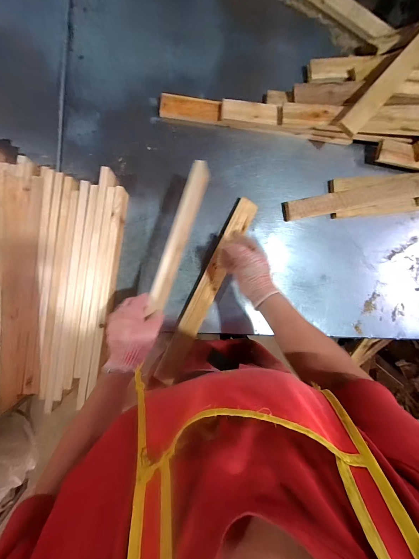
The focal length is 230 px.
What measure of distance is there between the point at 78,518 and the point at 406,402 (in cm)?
172.4

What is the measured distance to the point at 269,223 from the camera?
63.9 cm

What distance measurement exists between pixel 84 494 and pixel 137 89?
0.788 meters

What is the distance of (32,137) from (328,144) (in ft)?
2.539

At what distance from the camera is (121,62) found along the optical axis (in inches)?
23.17

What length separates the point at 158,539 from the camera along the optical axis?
158 mm

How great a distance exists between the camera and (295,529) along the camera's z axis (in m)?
0.155

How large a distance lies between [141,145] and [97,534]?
686 millimetres

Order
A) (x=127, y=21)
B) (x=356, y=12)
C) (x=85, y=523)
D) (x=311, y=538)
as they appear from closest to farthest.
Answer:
1. (x=311, y=538)
2. (x=85, y=523)
3. (x=127, y=21)
4. (x=356, y=12)

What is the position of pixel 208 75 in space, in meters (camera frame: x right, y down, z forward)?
(-0.004, -0.544, 0.632)

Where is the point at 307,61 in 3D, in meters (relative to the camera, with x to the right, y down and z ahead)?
(0.262, -0.589, 0.653)

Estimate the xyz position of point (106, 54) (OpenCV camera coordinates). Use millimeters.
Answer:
(-258, -562, 582)

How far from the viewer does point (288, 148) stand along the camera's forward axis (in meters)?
0.646

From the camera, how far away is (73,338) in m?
0.508

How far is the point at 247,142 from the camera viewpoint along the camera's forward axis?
634 mm

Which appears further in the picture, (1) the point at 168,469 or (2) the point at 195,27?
(2) the point at 195,27

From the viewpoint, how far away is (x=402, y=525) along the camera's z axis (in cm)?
14.8

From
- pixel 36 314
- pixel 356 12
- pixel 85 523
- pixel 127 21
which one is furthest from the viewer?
pixel 356 12

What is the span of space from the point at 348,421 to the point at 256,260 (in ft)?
0.985

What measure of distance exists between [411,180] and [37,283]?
0.972 m

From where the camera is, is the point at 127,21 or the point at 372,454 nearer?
the point at 372,454

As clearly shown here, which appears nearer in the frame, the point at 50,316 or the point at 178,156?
the point at 50,316

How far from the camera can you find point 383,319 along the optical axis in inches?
26.58
